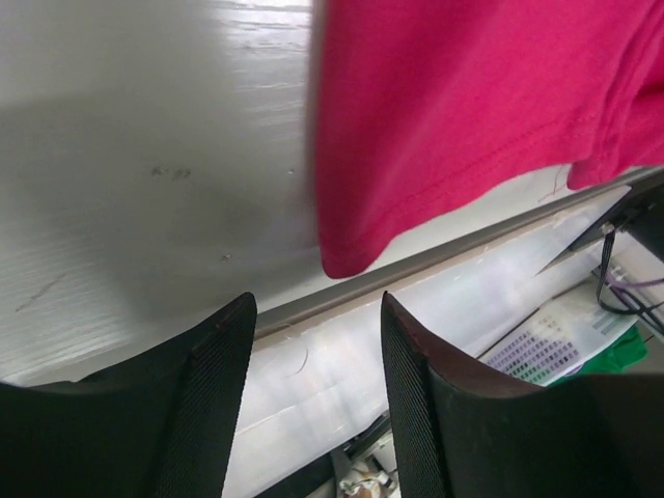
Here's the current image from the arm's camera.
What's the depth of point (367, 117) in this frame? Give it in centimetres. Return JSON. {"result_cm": 10.2}
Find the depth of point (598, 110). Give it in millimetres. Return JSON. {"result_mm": 158}
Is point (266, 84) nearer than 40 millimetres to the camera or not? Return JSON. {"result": false}
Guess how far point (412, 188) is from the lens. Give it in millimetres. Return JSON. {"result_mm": 138}
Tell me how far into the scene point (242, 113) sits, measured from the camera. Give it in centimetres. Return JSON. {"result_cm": 8.8}
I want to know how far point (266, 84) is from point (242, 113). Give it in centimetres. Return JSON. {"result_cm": 0.8}
